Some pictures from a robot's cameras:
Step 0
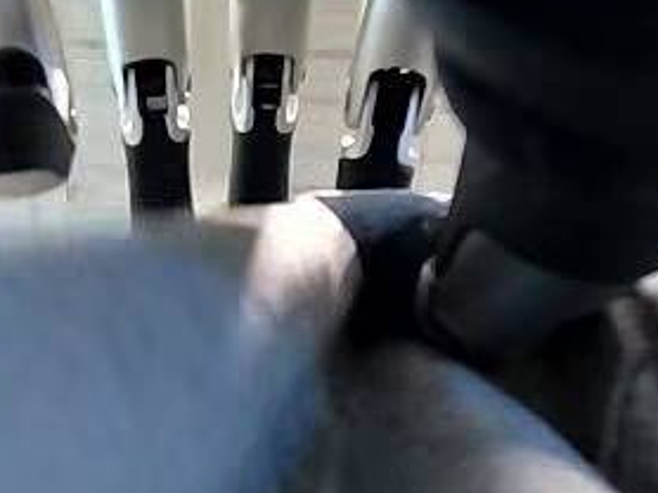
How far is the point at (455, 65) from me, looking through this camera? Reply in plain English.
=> The z-distance from the camera to the point at (455, 65) is 0.070 meters.
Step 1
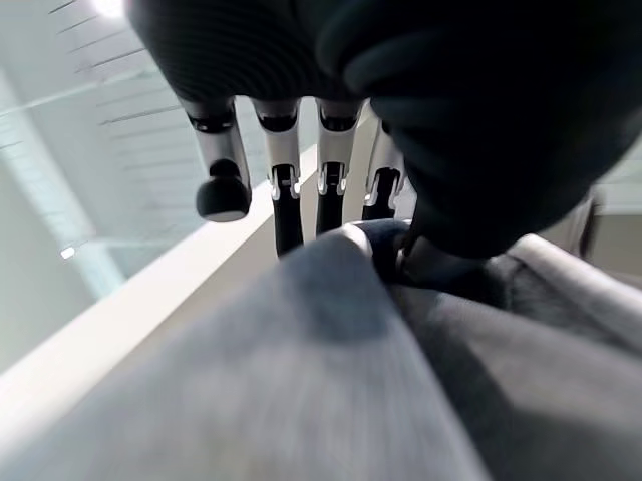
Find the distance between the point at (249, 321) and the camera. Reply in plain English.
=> The point at (249, 321) has a depth from the camera of 0.079 meters.
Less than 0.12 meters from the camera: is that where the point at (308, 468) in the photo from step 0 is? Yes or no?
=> yes
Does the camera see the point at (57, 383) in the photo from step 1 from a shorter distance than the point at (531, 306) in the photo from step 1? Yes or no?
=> no
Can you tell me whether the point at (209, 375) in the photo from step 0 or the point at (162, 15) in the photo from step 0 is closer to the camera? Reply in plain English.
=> In the comparison between the point at (209, 375) in the photo from step 0 and the point at (162, 15) in the photo from step 0, the closer to the camera is the point at (209, 375) in the photo from step 0.
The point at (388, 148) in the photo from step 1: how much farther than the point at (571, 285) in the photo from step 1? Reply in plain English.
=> Behind the point at (571, 285) in the photo from step 1, at a greater camera distance, sits the point at (388, 148) in the photo from step 1, by 0.061 meters.
